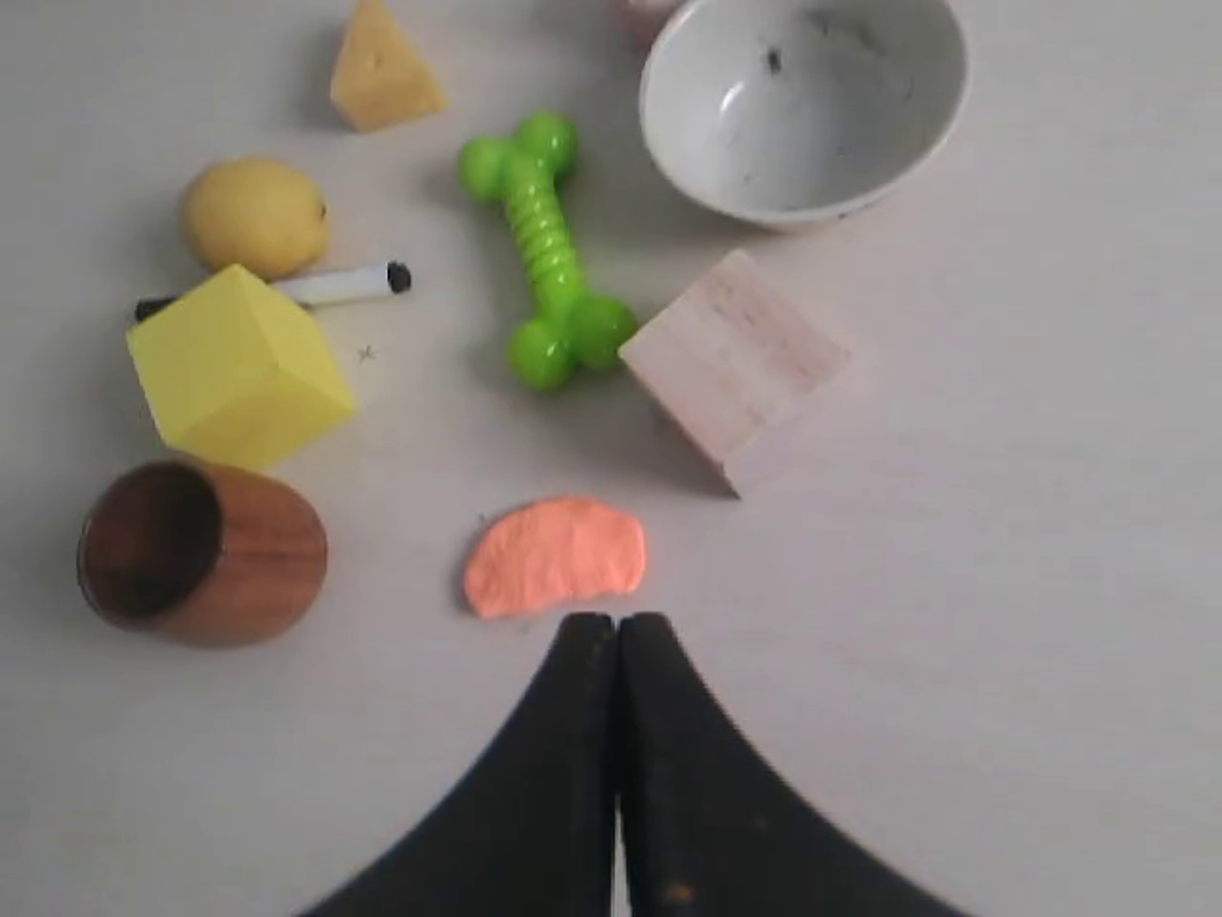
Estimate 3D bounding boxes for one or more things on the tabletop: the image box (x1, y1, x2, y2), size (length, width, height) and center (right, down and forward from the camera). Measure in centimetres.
wooden block: [621, 252, 848, 497], [6.3, 5.9, 6.2], [5.1, -2.7, 36.1] cm
brown cup: [76, 460, 328, 648], [7.5, 6.6, 8.0], [-16.1, 4.2, 39.2] cm
yellow toy lemon: [179, 157, 328, 281], [5.7, 4.9, 5.6], [-16.4, -10.9, 45.1] cm

